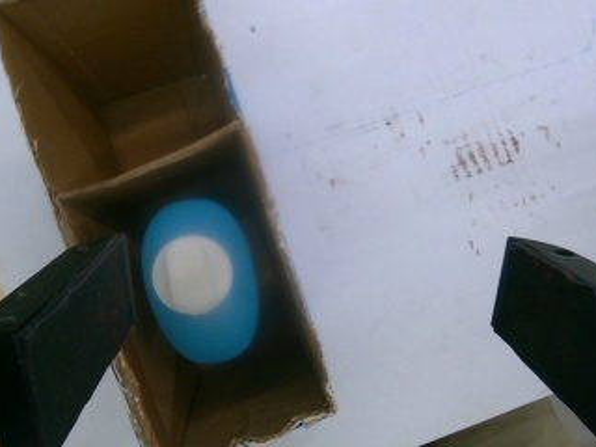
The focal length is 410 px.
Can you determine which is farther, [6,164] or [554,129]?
[554,129]

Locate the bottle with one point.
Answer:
[200, 278]

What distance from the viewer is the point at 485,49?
402 millimetres

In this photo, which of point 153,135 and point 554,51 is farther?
point 554,51

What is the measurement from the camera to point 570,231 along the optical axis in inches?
16.52

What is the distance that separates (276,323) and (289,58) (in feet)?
0.80

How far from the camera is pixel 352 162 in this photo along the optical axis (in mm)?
382

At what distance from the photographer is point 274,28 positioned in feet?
1.21

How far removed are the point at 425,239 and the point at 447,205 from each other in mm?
39

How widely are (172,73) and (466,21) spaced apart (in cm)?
28.5

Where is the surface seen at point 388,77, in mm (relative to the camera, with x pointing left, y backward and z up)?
(-84, -383, 137)

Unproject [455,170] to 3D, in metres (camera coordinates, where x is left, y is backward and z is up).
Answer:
(-0.150, -0.397, 0.051)

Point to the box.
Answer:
[148,159]

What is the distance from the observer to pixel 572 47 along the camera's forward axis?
1.381 feet

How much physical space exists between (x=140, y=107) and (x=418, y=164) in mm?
262

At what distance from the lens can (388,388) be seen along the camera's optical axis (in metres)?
0.39

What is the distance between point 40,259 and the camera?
13.38 inches

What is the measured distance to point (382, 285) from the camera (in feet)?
1.27

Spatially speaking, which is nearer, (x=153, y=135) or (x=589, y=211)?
(x=153, y=135)
